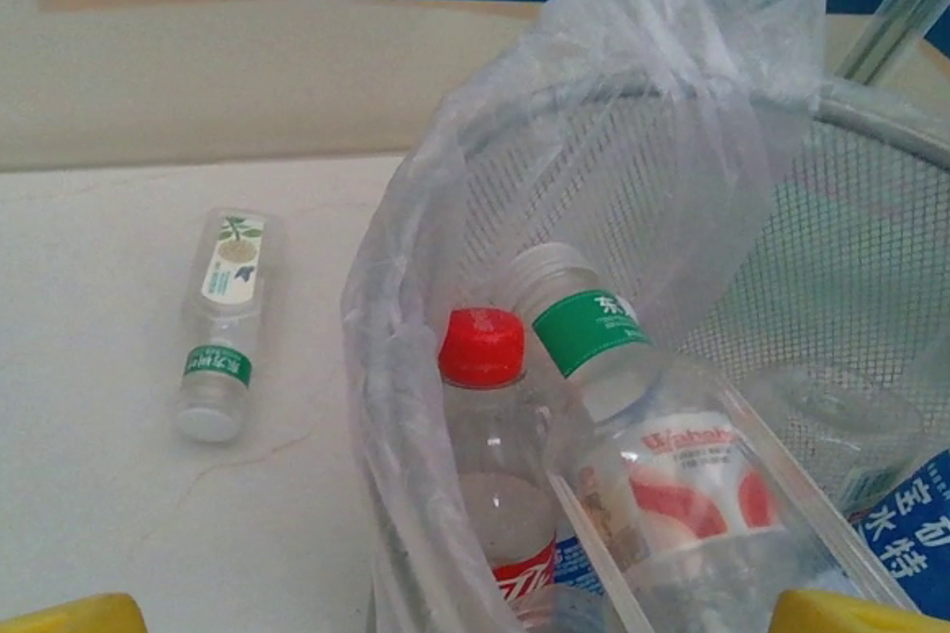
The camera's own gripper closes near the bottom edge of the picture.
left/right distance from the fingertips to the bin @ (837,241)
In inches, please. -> 6.0 inches to the right
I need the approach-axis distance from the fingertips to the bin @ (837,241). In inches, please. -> approximately 7.3 inches
